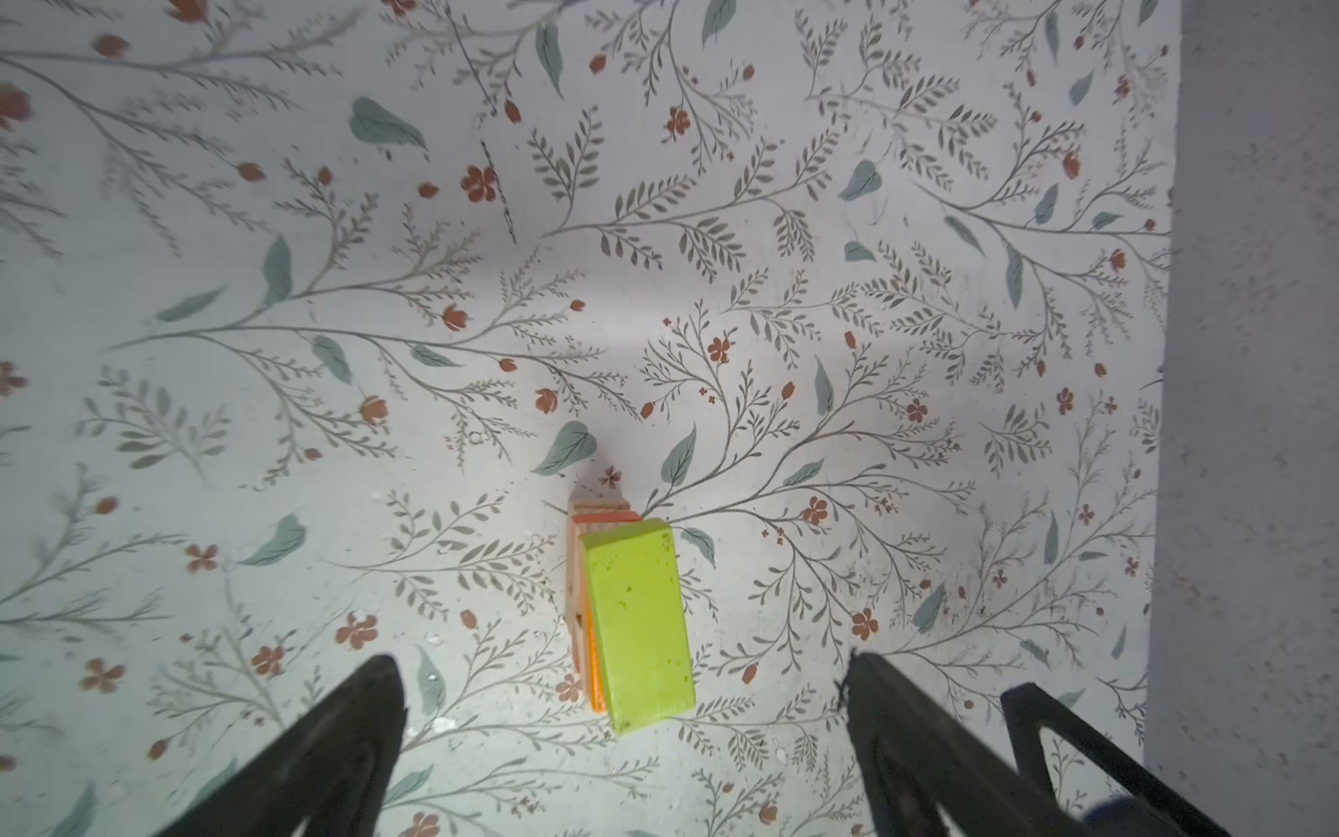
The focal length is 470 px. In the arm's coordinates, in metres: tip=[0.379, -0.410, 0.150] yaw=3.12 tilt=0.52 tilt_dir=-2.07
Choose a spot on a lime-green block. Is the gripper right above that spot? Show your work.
Lime-green block: at (630, 553)
Spot straight below the gripper: (579, 580)
Gap right in the picture ~ 0.017 m
Gap up in the picture ~ 0.007 m
Picture right, in the arm's axes = (cos(yaw), sin(yaw)) = (cos(3.12), sin(3.12)) = (-1.000, 0.022)
Picture up, in the arm's axes = (-sin(yaw), cos(yaw)) = (-0.022, -1.000)
Move = gap right * picture right + gap up * picture up = 0.017 * (-1.000, 0.022) + 0.007 * (-0.022, -1.000) = (-0.017, -0.007) m
New position = tip + move = (0.379, -0.410) + (-0.017, -0.007) = (0.362, -0.417) m
Length of the move = sqrt((-0.017)**2 + (-0.007)**2) = 0.018 m
Lined up (within 0.02 m)? 0.018 < 0.02, so yes
